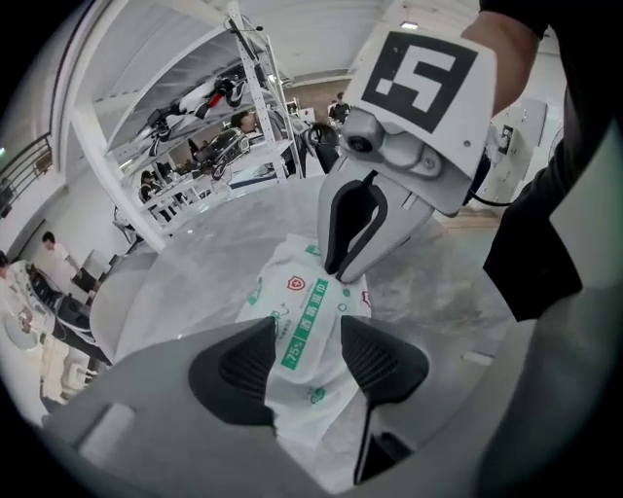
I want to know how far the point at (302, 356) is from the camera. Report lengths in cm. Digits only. 9.9
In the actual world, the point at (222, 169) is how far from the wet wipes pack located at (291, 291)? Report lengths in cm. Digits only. 110.1
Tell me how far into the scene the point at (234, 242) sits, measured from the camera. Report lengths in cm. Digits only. 27.6
